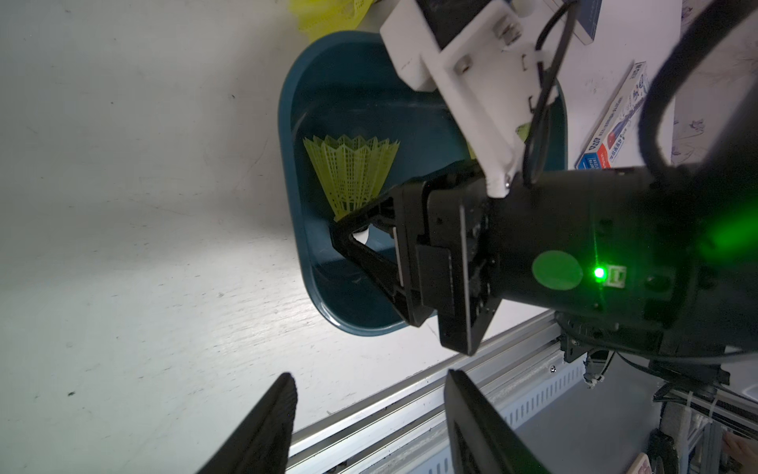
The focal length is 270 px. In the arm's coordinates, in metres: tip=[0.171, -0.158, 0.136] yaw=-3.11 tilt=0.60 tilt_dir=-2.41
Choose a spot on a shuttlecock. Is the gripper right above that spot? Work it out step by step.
Shuttlecock: at (351, 162)
Where the gripper would land: (326, 322)
Offset right in the image ≈ 0.027 m
Offset up in the image ≈ 0.086 m
Image right, in the arm's axes = (cos(yaw), sin(yaw)) = (cos(-3.11), sin(-3.11)) = (-1.000, -0.032)
Image up, in the arm's axes = (-sin(yaw), cos(yaw)) = (0.032, -1.000)
Move = offset right × image right + offset up × image up = 0.027 × (-1.000, -0.032) + 0.086 × (0.032, -1.000) = (-0.024, -0.087) m
New position = tip + move = (0.171, -0.158) + (-0.024, -0.087) = (0.147, -0.245) m
Distance to move = √((-0.024)² + (-0.087)²) = 0.090 m
Lined up (within 0.02 m)? 0.090 ≥ 0.02, so no
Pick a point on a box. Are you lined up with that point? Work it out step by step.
Box: at (606, 142)
Where the gripper would land: (326, 322)
Offset right in the image ≈ 0.406 m
Offset up in the image ≈ 0.138 m
Image right, in the arm's axes = (cos(yaw), sin(yaw)) = (cos(-3.11), sin(-3.11)) = (-1.000, -0.032)
Image up, in the arm's axes = (-sin(yaw), cos(yaw)) = (0.032, -1.000)
Move = offset right × image right + offset up × image up = 0.406 × (-1.000, -0.032) + 0.138 × (0.032, -1.000) = (-0.402, -0.151) m
New position = tip + move = (0.171, -0.158) + (-0.402, -0.151) = (-0.231, -0.309) m
Distance to move = √((-0.402)² + (-0.151)²) = 0.429 m
Lined up (within 0.02 m)? 0.429 ≥ 0.02, so no
